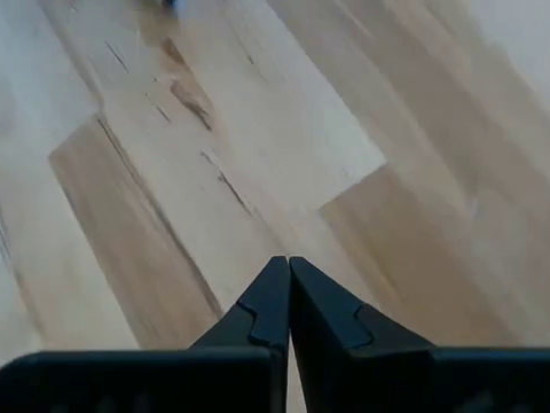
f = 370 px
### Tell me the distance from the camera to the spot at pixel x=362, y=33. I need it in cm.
14.7

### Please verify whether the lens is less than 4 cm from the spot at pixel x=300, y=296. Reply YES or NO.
NO

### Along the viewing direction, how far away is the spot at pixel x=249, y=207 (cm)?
15.4

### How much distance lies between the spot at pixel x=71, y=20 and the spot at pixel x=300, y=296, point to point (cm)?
19.1

